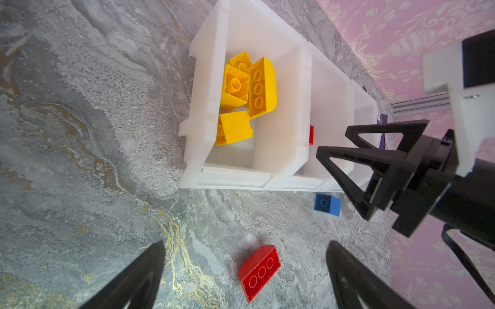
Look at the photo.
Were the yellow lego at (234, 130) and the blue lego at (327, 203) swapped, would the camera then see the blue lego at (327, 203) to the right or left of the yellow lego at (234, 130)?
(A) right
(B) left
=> (B)
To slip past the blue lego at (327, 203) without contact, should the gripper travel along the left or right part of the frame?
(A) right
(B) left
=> (B)
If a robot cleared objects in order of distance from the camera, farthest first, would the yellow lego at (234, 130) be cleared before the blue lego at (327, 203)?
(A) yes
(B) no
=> (B)
